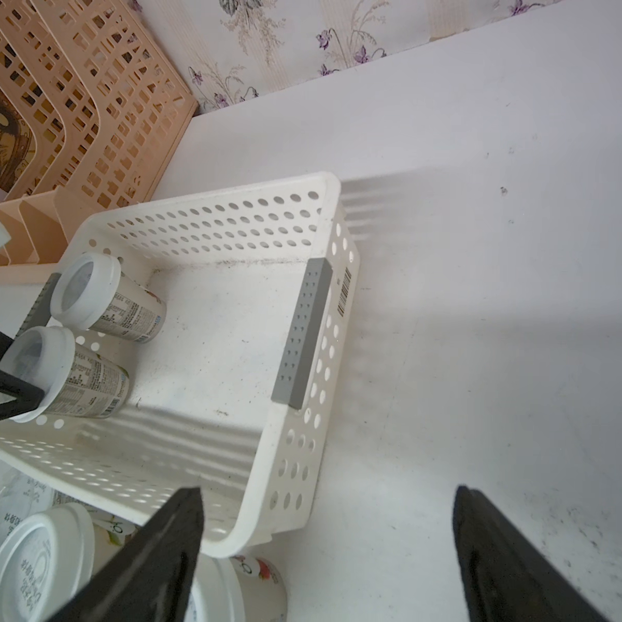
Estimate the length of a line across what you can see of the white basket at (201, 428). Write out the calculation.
True size: about 21.7 cm
Opposite edges: (121, 515), (264, 183)
Size in the image = sqrt((264 - 121)^2 + (515 - 183)^2) = 361 px
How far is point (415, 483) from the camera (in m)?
0.21
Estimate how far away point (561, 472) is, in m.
0.18
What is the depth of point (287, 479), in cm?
19.3
